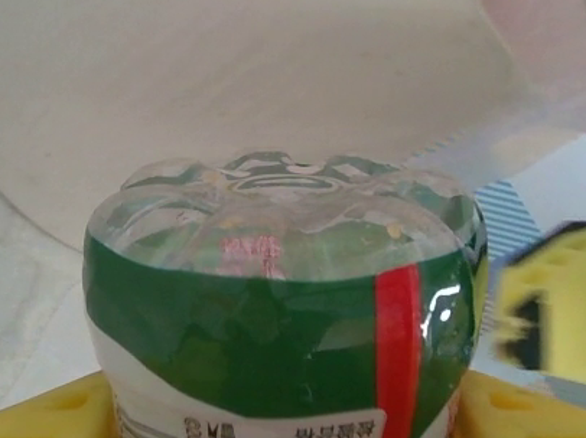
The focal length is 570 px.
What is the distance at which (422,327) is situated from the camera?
0.06 meters

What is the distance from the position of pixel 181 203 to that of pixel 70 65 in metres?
0.19

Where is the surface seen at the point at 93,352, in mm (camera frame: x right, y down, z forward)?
(-106, 70, 300)

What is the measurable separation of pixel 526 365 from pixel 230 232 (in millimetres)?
147

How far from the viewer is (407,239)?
6.8cm

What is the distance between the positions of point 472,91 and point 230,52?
0.10 metres

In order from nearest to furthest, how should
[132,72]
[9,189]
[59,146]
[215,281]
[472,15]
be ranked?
[215,281], [472,15], [132,72], [59,146], [9,189]

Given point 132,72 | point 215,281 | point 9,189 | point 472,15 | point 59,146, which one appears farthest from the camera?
point 9,189

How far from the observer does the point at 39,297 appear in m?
0.29

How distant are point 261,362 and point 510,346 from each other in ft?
0.47

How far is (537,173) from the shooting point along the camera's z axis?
1.966 feet

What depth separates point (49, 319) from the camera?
287mm

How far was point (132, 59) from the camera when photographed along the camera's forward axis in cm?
22.7

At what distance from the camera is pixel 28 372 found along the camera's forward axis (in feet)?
0.88

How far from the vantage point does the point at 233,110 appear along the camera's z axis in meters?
0.23

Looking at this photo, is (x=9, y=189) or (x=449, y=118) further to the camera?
(x=9, y=189)

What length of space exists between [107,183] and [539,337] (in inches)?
7.83

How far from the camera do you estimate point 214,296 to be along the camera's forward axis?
61 mm

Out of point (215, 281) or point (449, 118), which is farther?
point (449, 118)

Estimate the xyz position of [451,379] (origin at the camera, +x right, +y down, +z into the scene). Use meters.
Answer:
(0.019, 0.019, 0.068)

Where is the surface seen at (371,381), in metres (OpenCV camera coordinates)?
(0.009, 0.018, 0.062)

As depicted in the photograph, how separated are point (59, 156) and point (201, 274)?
0.757 feet

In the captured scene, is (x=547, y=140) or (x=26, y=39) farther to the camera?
(x=547, y=140)
